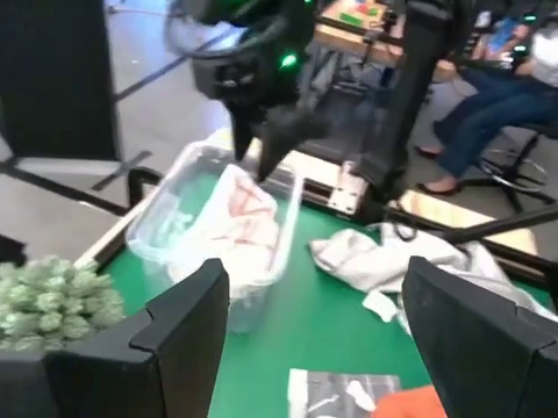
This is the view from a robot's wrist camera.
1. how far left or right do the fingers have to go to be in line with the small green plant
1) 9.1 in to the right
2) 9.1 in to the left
2) 9.1 in to the left
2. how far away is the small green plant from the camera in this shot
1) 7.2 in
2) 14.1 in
2) 14.1 in
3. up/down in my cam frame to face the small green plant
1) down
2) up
1) down
